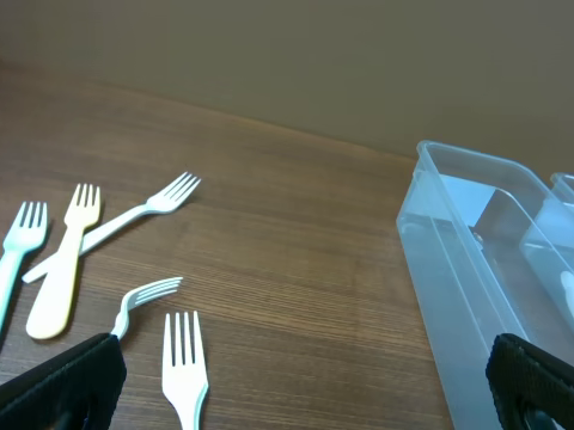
Q1. Quick one: depth of the white fork @ 166,201 in cm? Leave out the unit.
A1. 37.7

Q2. Is the white fork @ 166,201 left or right of the robot hand?
A2. left

